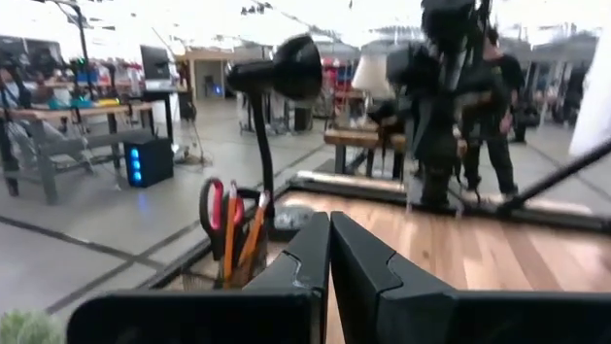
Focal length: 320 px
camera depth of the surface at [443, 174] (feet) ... 2.3
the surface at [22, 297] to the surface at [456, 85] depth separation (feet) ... 4.3
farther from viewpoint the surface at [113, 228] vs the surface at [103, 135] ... surface at [103, 135]
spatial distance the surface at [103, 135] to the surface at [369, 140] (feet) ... 9.9
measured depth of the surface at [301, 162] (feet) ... 14.3
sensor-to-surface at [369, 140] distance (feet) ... 5.7
